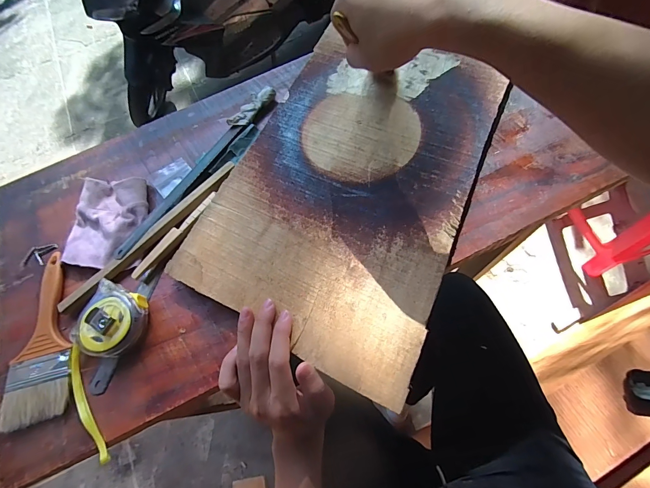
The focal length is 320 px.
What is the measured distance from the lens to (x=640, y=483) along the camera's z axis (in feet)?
2.019

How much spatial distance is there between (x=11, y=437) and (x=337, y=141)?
0.470 m

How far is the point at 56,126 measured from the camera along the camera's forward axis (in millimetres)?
1779

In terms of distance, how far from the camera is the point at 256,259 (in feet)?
1.169

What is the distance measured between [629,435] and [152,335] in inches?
32.40

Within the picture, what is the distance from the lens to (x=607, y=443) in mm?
592

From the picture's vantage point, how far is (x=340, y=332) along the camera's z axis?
0.315 metres

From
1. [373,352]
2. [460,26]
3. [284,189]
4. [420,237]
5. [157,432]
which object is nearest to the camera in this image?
[460,26]

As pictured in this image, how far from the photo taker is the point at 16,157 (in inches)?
66.96

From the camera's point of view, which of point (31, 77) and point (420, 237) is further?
point (31, 77)

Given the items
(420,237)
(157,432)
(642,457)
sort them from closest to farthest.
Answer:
(420,237) < (642,457) < (157,432)

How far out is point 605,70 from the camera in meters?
0.213

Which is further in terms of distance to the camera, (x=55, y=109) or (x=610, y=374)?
(x=55, y=109)

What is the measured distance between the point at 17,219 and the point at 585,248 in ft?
5.144

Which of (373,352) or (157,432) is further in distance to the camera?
(157,432)

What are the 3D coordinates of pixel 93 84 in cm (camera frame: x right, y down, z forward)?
(-132.9, -91.3, 186.4)

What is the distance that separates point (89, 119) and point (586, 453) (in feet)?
7.761

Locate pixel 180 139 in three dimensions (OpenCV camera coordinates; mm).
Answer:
(-209, -151, 470)

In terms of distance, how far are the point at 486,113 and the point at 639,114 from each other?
18.8 centimetres

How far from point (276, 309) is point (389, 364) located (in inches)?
4.76

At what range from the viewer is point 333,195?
0.380m

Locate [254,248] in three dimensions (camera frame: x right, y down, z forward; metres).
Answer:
(-0.078, 0.005, 0.362)

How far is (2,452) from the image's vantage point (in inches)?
12.68
